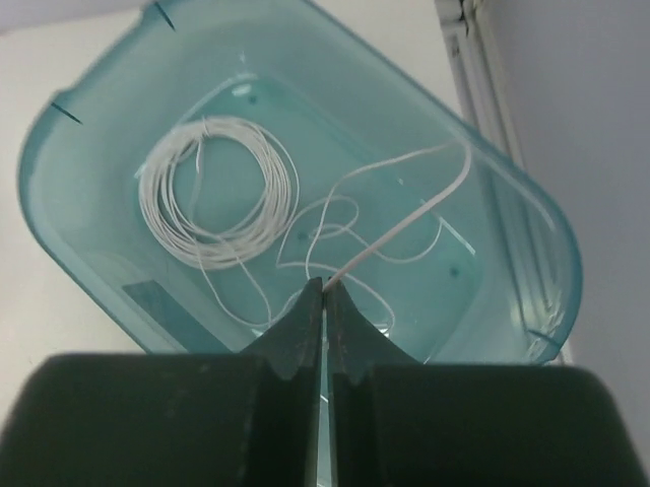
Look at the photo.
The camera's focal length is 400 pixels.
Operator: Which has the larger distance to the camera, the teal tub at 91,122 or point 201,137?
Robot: point 201,137
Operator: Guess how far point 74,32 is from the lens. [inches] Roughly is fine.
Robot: approx. 14 in
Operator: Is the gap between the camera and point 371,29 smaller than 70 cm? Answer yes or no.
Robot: yes
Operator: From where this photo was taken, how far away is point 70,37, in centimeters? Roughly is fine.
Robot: approx. 37 cm
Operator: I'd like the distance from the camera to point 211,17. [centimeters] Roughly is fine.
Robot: approx. 30 cm
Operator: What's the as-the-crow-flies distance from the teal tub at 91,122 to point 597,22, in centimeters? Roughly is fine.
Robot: approx. 37 cm
